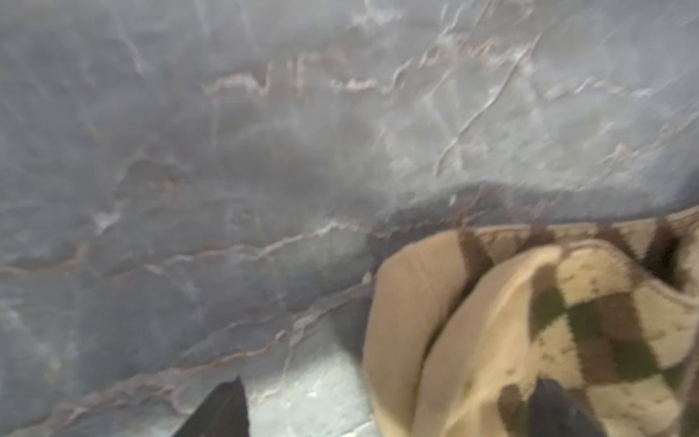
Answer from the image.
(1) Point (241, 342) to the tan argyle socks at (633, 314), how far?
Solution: Around 114 mm.
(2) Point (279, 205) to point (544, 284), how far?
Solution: Around 77 mm.
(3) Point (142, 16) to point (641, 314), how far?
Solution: Around 157 mm.
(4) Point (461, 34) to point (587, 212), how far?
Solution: Around 77 mm.
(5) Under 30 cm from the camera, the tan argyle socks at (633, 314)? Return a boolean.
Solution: True
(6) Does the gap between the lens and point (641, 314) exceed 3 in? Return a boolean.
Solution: True
